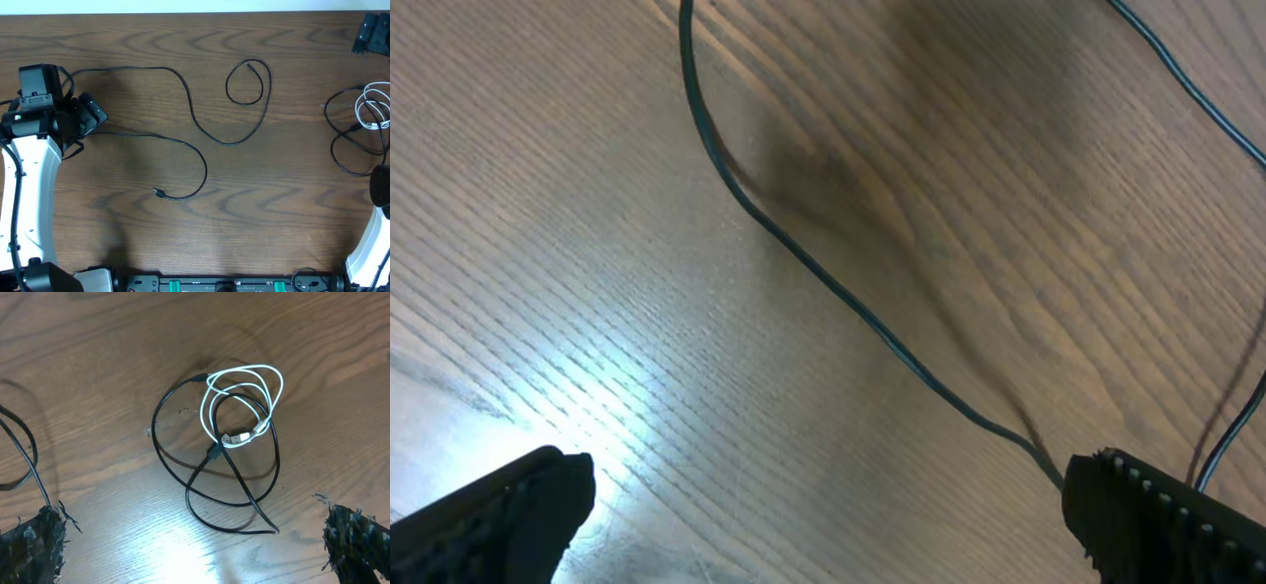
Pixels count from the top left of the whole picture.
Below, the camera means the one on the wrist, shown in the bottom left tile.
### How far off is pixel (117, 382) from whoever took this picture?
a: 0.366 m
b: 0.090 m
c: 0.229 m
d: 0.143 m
a

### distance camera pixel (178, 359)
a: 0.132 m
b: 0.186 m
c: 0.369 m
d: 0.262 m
c

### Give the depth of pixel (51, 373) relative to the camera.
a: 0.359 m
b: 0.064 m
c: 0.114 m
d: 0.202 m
a

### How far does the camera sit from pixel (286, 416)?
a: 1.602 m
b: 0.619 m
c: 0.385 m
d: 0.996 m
c

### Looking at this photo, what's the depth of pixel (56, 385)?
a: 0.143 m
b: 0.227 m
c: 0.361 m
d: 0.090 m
c

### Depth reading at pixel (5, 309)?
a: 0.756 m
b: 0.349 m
b

